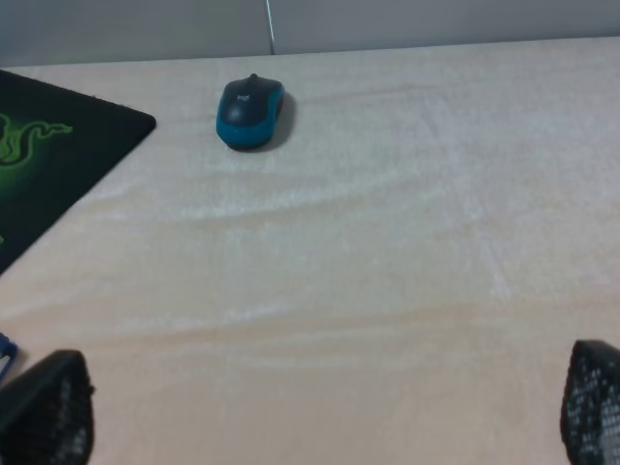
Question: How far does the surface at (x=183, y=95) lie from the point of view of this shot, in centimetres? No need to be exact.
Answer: 63

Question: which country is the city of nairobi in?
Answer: kenya

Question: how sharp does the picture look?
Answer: it's a bit soft and grainy, but the main things are still easy to make out.

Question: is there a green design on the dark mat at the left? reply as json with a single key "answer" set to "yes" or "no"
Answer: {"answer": "yes"}

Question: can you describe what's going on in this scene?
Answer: a pale, wood-like tabletop takes up most of the view, with a small computer mouse sitting near the back edge. part of a black mat with a green design shows at the left, along with a bit of something blue below it. two dark, textured gripper fingers poke in at the lower corners, and there's a grey surface behind the table.

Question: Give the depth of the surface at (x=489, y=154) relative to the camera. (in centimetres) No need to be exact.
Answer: 54

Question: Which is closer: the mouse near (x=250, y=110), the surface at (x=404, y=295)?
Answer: surface at (x=404, y=295)

